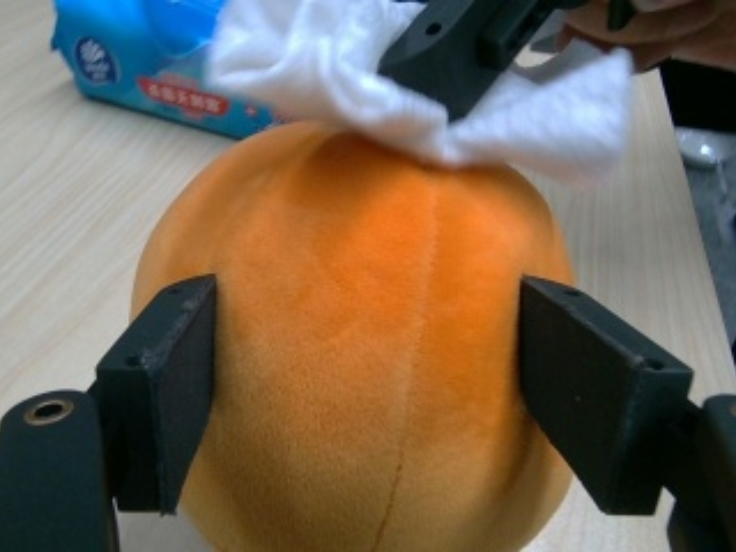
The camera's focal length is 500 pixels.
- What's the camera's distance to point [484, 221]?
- Approx. 9.0 cm
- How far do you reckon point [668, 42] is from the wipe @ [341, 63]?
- Approx. 14.5 cm
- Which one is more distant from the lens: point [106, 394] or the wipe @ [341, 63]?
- The wipe @ [341, 63]
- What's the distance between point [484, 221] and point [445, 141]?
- Approx. 2.2 cm
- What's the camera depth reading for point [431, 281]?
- Approx. 8.3 cm
